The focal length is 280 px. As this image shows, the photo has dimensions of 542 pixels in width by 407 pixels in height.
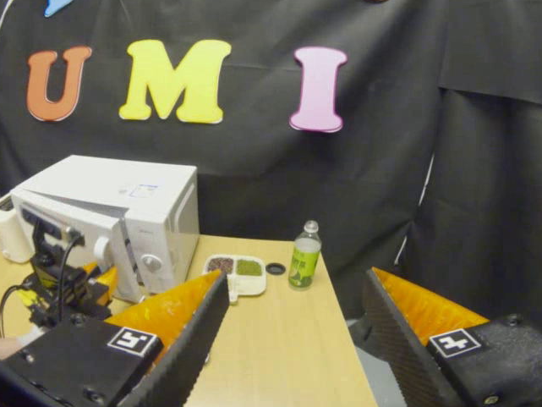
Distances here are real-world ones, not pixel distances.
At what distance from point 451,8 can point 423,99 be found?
41.8 cm

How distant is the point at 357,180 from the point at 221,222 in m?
0.50

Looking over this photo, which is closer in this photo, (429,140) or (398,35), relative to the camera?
(398,35)

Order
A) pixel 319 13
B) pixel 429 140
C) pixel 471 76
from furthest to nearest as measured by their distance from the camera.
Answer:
pixel 429 140 → pixel 319 13 → pixel 471 76

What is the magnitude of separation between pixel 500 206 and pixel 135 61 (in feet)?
3.90

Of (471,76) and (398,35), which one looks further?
(398,35)

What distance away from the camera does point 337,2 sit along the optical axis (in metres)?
0.61

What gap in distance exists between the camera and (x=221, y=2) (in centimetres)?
61.8

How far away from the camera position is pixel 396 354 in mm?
87

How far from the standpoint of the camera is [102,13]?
555 millimetres

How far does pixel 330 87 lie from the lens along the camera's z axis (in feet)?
2.44

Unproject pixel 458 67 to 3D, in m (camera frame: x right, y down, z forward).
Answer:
(0.584, -0.464, 0.588)

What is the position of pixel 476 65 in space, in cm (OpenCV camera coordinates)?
(59.5, -43.3, 51.4)

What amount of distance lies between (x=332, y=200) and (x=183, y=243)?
528mm

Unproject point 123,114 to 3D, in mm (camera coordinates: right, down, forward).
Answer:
(-496, -312, 751)

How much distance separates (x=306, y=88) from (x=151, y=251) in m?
0.66

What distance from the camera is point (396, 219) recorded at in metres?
0.94

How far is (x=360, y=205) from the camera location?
3.025 ft

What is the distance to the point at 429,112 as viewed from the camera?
737mm

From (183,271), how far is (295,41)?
80.0cm

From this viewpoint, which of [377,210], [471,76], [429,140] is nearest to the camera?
[471,76]

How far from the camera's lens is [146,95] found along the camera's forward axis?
73.9cm

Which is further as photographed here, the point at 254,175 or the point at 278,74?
the point at 254,175
